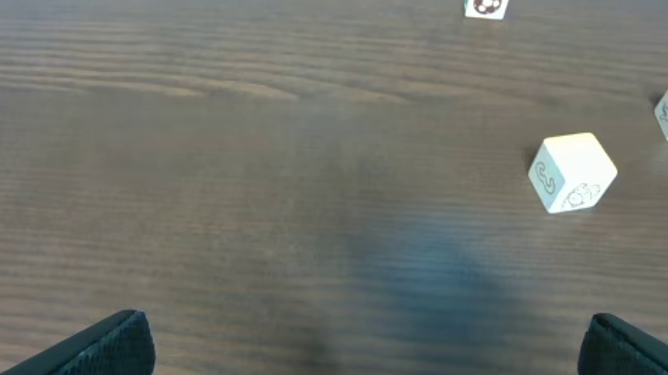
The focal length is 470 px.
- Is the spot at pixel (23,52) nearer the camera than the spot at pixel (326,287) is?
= Nope.
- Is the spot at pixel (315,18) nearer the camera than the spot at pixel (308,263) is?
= Nope.
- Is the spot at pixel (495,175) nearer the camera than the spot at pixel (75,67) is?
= Yep.
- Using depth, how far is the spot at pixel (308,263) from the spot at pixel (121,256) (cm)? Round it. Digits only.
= 9
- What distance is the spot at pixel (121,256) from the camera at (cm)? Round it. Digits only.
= 24
